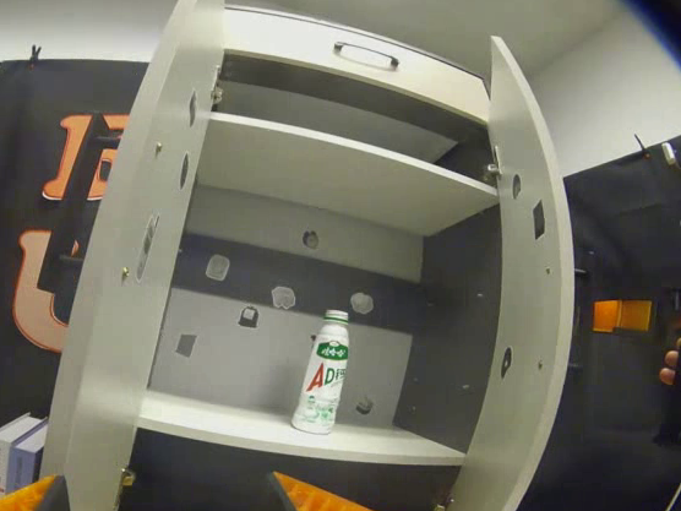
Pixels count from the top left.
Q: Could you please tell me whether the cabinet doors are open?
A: Yes, the cabinet doors are open.
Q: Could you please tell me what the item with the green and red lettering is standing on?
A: The lower cabinet shelf
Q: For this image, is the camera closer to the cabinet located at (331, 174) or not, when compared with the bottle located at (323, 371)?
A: No
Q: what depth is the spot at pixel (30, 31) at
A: 913 mm
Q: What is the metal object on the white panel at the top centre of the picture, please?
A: A handle
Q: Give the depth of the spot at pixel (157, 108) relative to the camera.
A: 210 mm
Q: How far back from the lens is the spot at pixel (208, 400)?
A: 639 mm
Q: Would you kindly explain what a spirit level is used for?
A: A spirit level is used to check whether a surface is perfectly horizontal or vertical.
